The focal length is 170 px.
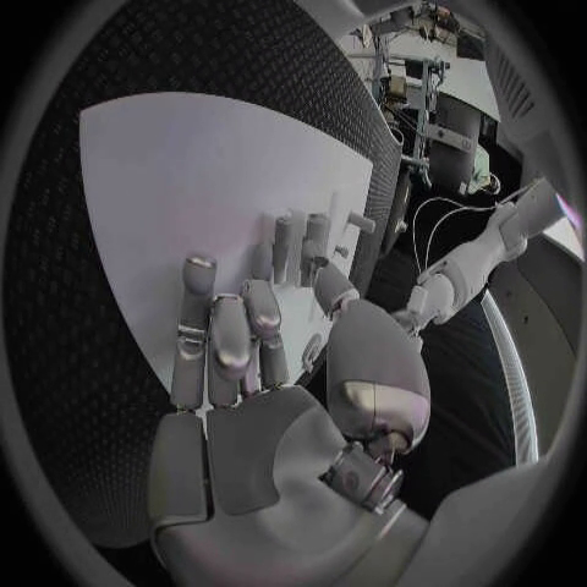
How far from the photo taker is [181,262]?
0.293 feet

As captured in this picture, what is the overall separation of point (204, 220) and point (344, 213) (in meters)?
0.20

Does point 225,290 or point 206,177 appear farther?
point 225,290

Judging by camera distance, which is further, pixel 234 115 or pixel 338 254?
pixel 338 254

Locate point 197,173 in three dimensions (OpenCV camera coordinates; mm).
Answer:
(-53, -55, 76)

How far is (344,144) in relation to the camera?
17.2 centimetres

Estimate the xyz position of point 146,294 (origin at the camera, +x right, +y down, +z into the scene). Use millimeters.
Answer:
(-86, 1, 76)

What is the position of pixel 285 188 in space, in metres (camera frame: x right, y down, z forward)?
(-0.003, -0.073, 0.132)

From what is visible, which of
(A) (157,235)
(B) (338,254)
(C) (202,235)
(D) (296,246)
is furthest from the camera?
(B) (338,254)

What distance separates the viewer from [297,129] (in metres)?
0.12

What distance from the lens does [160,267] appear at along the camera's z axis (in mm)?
79

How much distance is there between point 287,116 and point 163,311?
0.15 metres

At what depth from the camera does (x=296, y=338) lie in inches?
10.43

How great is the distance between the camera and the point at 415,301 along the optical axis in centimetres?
31.9

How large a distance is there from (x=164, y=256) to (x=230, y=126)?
0.07 meters

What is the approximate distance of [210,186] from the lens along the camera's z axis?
0.09 meters

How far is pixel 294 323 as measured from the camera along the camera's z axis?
23.7 centimetres

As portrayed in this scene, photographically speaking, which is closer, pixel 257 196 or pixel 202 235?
pixel 202 235

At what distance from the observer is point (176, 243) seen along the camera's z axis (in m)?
0.08

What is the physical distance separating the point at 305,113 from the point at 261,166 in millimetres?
68

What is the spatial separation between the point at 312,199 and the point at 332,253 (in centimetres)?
8.8

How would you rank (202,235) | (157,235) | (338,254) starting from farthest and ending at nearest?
(338,254) > (202,235) > (157,235)
